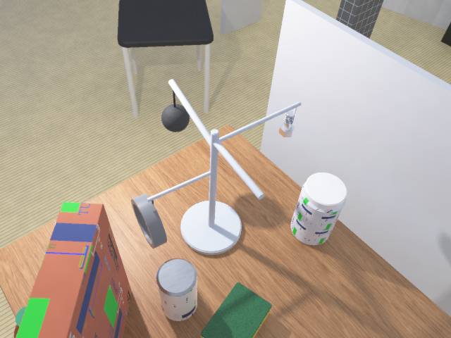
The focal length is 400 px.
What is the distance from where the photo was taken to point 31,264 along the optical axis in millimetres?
773

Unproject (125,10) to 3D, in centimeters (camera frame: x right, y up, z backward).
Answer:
(-49.2, 77.5, -195.1)

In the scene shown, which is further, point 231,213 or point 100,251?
point 231,213

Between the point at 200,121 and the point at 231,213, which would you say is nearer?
the point at 200,121

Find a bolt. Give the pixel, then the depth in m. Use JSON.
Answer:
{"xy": [287, 125], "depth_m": 0.723}

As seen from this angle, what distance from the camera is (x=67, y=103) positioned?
218.2cm

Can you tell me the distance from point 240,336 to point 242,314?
0.125 ft

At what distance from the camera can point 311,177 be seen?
75.6 cm

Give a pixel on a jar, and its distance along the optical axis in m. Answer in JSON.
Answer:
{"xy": [318, 208], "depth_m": 0.732}

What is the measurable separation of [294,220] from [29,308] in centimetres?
52.4

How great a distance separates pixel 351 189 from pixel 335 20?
0.424m

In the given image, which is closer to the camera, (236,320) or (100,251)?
(100,251)

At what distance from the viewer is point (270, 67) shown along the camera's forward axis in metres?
2.484

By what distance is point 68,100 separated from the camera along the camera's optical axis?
7.206ft

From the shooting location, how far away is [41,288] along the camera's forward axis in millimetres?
452

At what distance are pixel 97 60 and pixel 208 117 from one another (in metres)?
0.841

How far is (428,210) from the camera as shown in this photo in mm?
872

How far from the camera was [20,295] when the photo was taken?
0.733 meters

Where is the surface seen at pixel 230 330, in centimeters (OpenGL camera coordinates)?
(0.9, -27.3, -67.2)
